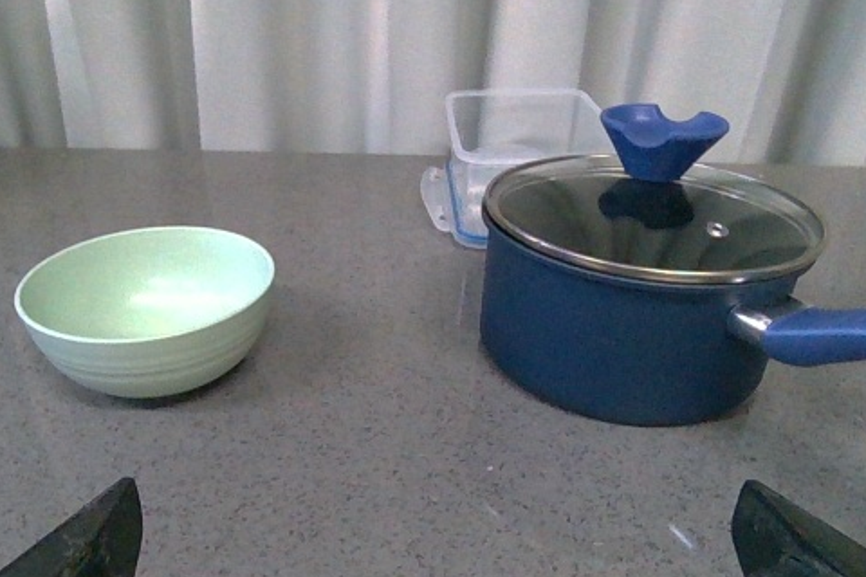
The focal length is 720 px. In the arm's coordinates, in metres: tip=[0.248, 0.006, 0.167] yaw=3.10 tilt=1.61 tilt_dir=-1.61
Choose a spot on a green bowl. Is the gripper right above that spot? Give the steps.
Green bowl: at (138, 311)
Where the gripper would land: below the image
Error right in the image ≈ -0.152 m
Error up in the image ≈ 0.312 m
Image right, in the arm's axes = (cos(yaw), sin(yaw)) = (cos(3.10), sin(3.10)) = (-0.999, 0.042)
Image up, in the arm's axes = (-sin(yaw), cos(yaw)) = (-0.042, -0.999)
Move = error right × image right + error up × image up = -0.152 × (-0.999, 0.042) + 0.312 × (-0.042, -0.999) = (0.139, -0.318) m
New position = tip + move = (0.248, 0.006) + (0.139, -0.318) = (0.387, -0.312) m
Distance to move = √(0.139² + (-0.318)²) = 0.347 m
Lined up (within 0.02 m)? 0.347 ≥ 0.02, so no
